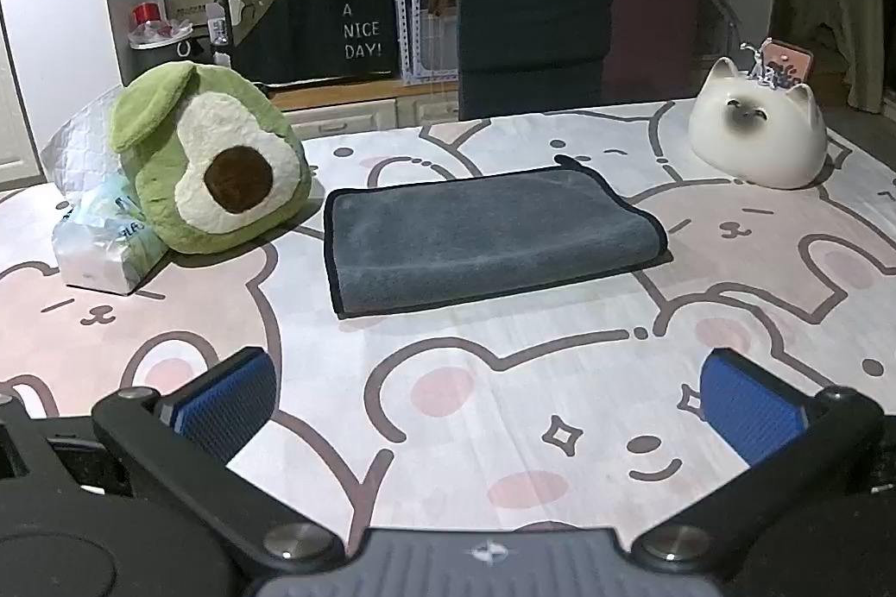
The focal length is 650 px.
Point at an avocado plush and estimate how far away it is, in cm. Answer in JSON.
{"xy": [204, 161], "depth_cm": 55.7}
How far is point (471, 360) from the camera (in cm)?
47.8
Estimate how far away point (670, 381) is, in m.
0.456
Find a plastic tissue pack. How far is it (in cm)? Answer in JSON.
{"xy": [97, 238], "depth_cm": 50.6}
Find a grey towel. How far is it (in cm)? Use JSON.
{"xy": [489, 238], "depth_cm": 59.4}
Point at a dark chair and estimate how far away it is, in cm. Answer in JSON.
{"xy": [533, 30], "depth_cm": 144.4}
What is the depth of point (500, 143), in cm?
78.9
